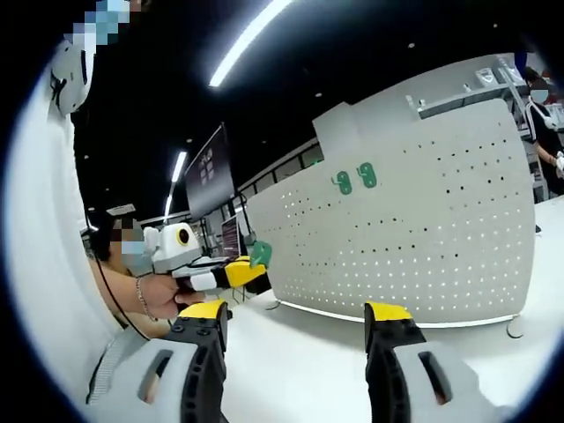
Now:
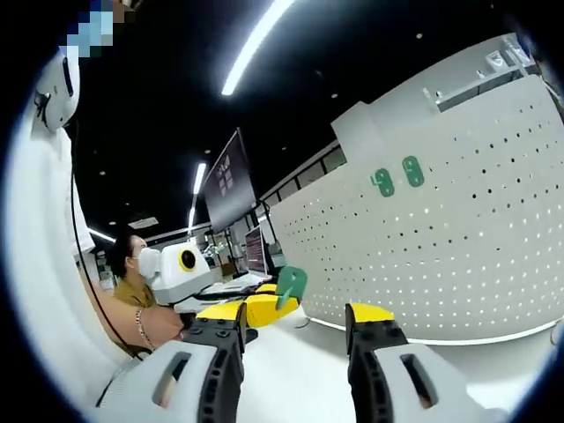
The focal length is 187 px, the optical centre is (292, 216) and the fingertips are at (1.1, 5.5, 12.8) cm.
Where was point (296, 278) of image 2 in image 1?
[264, 250]
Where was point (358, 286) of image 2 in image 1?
[328, 270]
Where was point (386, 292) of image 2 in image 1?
[354, 275]
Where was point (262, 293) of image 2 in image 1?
[239, 260]
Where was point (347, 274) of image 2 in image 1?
[317, 259]
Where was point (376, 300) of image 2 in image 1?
[346, 283]
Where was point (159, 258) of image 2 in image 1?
[160, 235]
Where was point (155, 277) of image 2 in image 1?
[156, 250]
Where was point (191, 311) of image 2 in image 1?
[186, 275]
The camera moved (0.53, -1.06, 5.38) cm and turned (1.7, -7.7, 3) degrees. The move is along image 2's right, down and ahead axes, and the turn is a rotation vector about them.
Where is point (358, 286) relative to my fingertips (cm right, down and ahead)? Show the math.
In image 1: (328, 270)
Lens distortion: too large to triangulate
Estimated depth ≈ 34.8 cm
Right of the camera ≈ 13.5 cm
Down from the camera ≈ 14.4 cm
Offset = (right, down, depth) − fingertips = (13.5, 14.4, 34.8) − (1.1, 5.5, 12.8) = (12.4, 8.9, 22.0) cm
Would the fingertips close on that exact spot? no
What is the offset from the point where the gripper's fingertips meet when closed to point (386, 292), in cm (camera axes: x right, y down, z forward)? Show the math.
In image 1: (354, 275)
Lens distortion: too large to triangulate
Estimated depth ≈ 29.4 cm
Right of the camera ≈ 17.4 cm
Down from the camera ≈ 14.0 cm
Offset = (right, down, depth) − fingertips = (17.4, 14.0, 29.4) − (1.1, 5.5, 12.8) = (16.3, 8.5, 16.6) cm
Would the fingertips close on that exact spot? no
